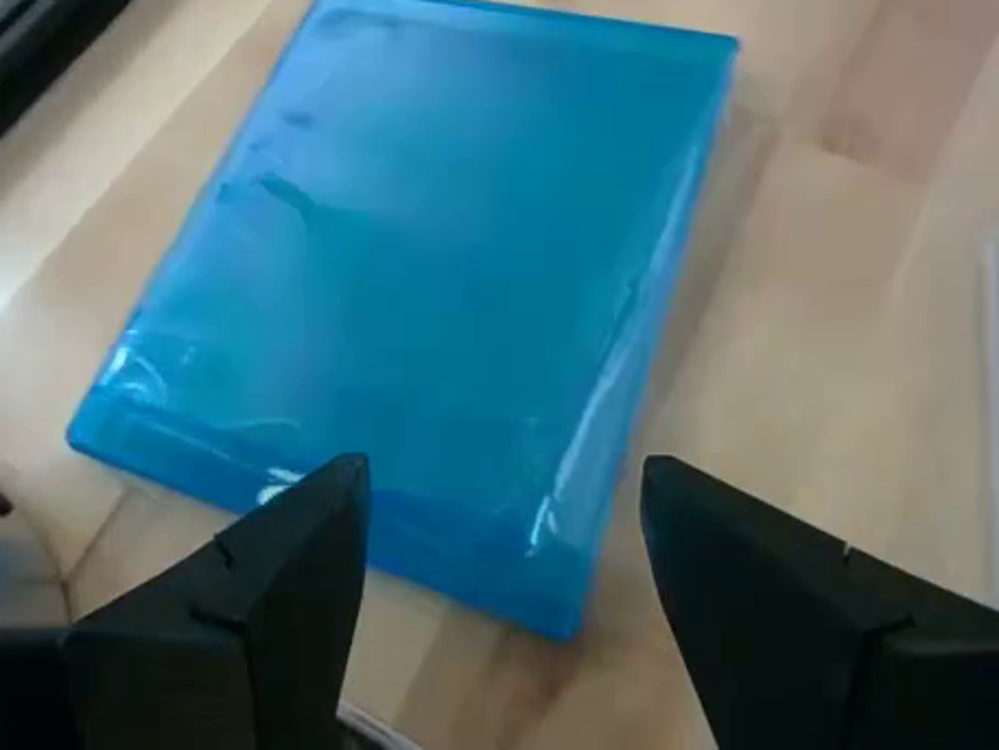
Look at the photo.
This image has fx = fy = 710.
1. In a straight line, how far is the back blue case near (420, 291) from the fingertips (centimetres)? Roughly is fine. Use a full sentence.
The gap from the gripper tips to the back blue case near (420, 291) is around 9 centimetres.
